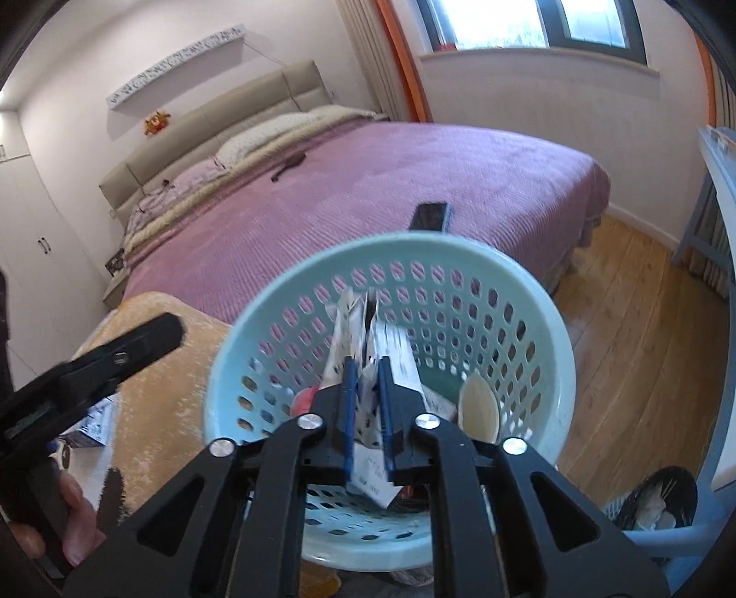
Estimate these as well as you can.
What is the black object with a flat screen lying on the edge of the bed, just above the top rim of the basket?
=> A mobile phone
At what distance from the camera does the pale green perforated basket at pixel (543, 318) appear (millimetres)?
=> 158 mm.
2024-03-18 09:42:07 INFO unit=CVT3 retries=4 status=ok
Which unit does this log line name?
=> The log line names unit CVT3.
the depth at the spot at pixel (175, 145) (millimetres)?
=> 1429 mm.
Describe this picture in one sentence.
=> A black gripper reaches into a light blue-green perforated basket holding papers and other items, in a bedroom with a wooden floor and a large bed under a purple cover.
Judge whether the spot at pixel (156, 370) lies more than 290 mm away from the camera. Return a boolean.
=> False
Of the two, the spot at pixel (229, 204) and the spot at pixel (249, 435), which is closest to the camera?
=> The spot at pixel (249, 435).
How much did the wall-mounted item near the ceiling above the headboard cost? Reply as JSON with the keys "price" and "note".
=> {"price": null, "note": "The photo doesn't show what it cost, so I can't tell."}
